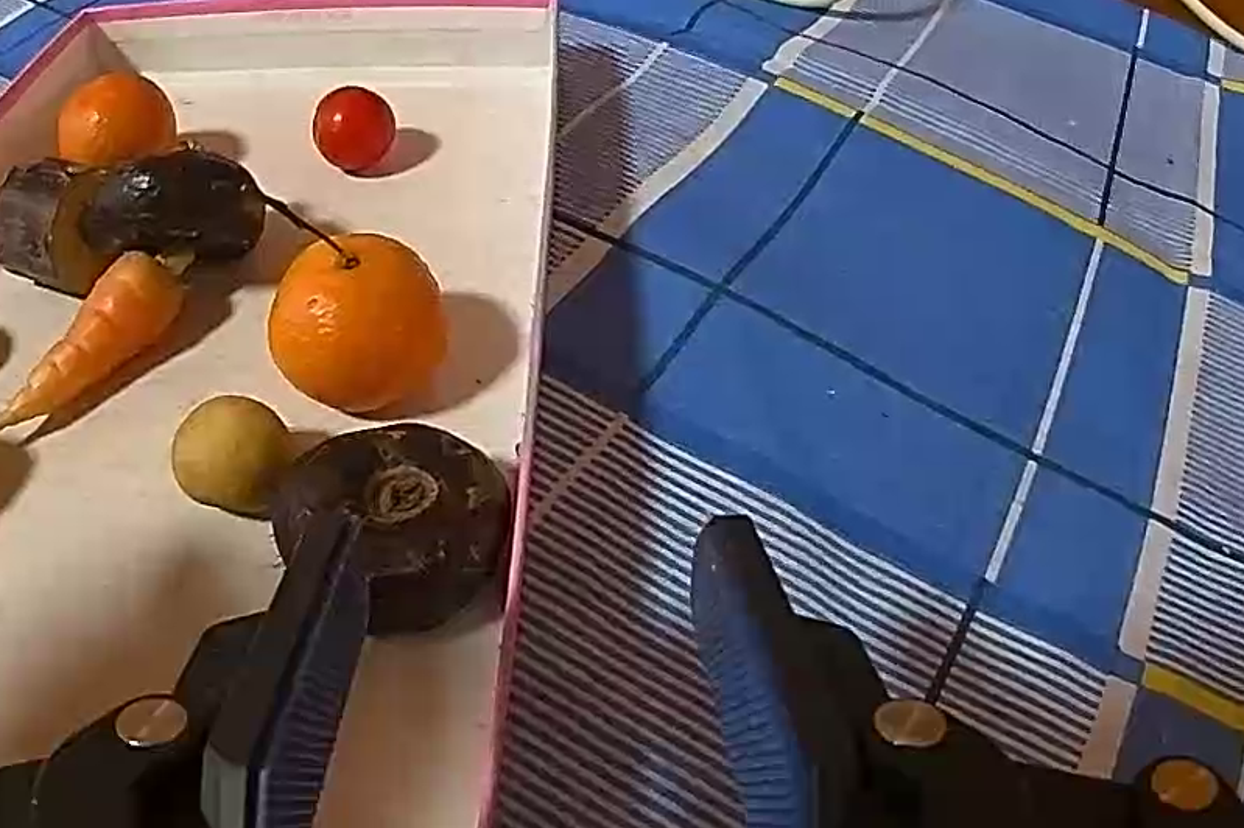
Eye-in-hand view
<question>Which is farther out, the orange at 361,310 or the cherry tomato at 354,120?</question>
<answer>the cherry tomato</answer>
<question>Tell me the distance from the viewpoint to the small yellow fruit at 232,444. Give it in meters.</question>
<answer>0.187 meters from the camera.</answer>
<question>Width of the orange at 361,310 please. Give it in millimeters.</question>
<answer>The orange at 361,310: about 39 millimeters.</answer>
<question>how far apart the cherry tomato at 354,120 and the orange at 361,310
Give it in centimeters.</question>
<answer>Roughly 9.6 centimeters.</answer>
